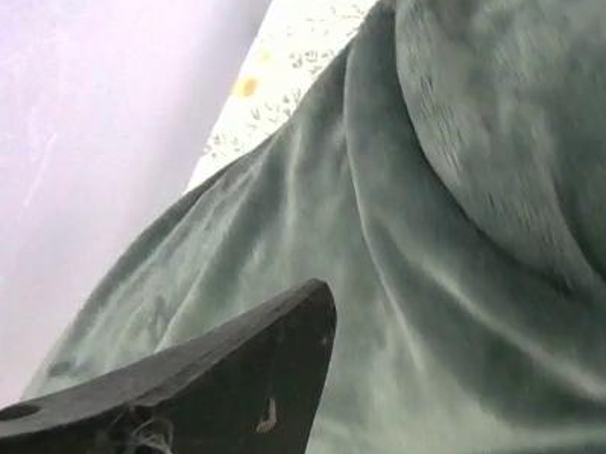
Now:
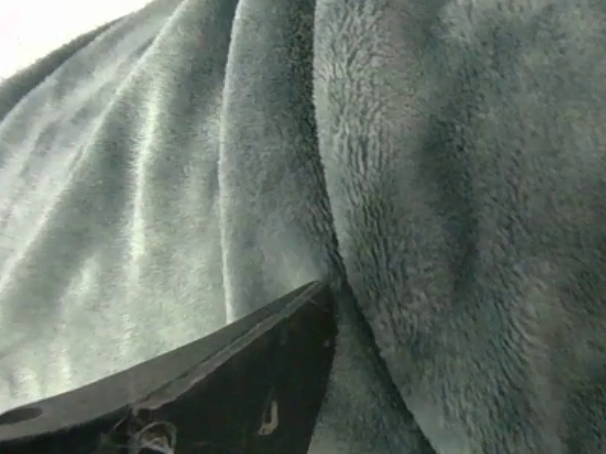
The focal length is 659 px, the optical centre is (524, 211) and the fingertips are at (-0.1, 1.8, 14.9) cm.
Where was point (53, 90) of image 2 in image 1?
[221, 185]
